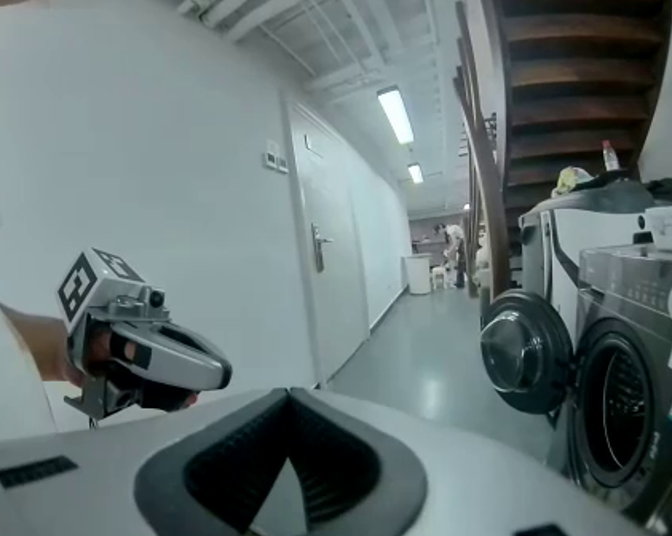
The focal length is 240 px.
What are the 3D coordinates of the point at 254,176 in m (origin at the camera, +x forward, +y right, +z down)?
(1.145, -0.411, -0.482)

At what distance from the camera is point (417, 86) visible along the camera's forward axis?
225.8 centimetres

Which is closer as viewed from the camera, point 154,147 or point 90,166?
point 90,166

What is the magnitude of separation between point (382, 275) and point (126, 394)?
325.0 cm

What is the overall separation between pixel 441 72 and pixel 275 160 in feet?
6.77

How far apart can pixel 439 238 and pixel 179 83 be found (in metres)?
4.62

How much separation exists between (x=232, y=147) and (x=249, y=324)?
854 mm

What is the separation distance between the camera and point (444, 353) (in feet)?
6.60

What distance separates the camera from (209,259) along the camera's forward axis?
85.0 cm

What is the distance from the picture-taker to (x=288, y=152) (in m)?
1.46

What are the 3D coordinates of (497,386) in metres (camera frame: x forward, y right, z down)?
(0.884, 0.703, 0.492)

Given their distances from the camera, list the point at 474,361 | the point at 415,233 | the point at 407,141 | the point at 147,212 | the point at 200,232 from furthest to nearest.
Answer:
the point at 415,233
the point at 407,141
the point at 474,361
the point at 200,232
the point at 147,212

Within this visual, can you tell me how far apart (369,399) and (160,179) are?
1.64 metres

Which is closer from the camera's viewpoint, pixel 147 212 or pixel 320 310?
pixel 147 212

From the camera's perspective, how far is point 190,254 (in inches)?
30.33

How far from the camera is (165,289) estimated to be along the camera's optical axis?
66.0 cm

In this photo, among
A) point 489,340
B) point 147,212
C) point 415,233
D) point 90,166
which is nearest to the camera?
point 90,166

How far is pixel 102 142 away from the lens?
0.47 metres

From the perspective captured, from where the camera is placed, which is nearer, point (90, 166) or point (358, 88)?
point (90, 166)

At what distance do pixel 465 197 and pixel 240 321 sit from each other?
459.6cm

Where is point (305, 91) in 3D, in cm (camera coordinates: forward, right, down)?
(180.1, -21.3, -153.6)

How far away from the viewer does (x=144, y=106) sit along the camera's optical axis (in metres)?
0.60

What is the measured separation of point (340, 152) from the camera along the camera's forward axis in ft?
7.79
